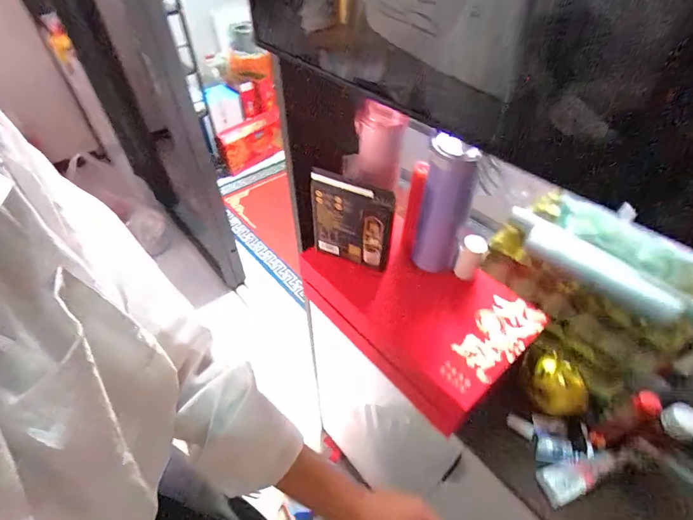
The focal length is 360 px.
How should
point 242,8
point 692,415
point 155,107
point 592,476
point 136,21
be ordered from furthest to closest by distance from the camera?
point 242,8
point 155,107
point 136,21
point 592,476
point 692,415

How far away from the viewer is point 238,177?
8.204 feet

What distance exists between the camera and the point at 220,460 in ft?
1.149

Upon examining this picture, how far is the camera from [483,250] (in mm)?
538

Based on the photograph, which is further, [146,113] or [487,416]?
[146,113]

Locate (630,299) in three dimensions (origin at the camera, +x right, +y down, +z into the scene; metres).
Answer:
(0.397, 0.055, 0.506)

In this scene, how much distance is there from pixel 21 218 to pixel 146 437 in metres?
0.231

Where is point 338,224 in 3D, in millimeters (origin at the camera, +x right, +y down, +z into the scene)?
(-12, -55, 560)

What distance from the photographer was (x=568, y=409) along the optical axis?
52.4 centimetres

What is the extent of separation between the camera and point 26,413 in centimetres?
18.4

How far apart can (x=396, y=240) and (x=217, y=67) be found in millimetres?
2459

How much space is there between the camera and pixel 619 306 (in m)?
0.521

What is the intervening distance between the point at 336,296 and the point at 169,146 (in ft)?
3.262

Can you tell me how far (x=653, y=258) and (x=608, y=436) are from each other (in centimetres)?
26.2

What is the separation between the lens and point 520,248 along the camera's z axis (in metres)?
0.603

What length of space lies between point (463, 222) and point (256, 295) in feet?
4.983

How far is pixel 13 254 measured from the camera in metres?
0.196

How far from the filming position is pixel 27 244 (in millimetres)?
200

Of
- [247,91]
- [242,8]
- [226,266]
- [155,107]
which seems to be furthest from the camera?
[247,91]

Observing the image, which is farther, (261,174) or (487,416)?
(261,174)

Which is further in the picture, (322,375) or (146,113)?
(322,375)

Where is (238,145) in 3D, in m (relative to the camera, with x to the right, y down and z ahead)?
(-0.732, -0.780, 2.461)

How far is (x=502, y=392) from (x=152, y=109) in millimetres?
1260
